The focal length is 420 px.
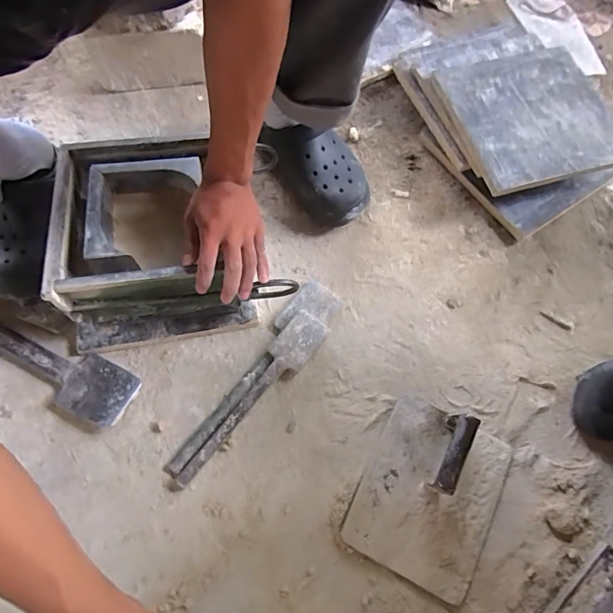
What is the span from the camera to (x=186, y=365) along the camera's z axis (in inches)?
23.78

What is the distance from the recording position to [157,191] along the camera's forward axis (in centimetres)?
60.9

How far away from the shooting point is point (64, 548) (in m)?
0.340

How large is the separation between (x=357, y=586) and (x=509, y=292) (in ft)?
1.530

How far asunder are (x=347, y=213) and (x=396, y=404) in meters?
0.292

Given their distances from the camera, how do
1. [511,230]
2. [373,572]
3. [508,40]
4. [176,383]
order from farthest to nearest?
[508,40] → [511,230] → [176,383] → [373,572]

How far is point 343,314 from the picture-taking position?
636 millimetres

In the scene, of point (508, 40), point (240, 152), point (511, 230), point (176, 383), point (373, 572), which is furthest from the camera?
point (508, 40)

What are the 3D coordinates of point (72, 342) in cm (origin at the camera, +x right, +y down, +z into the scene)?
(-33.2, 5.1, 60.2)

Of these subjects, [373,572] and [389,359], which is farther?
[389,359]

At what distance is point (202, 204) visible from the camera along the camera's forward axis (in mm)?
506

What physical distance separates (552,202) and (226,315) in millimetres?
552

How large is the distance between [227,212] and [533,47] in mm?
650

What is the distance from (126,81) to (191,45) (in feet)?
0.472

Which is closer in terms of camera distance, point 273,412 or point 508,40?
point 273,412

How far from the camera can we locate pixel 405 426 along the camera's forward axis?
580mm

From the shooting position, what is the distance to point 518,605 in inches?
20.13

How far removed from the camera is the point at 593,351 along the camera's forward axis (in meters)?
0.633

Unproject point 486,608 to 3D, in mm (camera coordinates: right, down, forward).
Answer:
(217, 364, 512)

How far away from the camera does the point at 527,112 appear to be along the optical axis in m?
0.673

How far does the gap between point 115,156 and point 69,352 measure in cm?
28.2

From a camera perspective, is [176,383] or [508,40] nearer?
[176,383]

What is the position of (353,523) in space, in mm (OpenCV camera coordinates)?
(59, 274, 536)
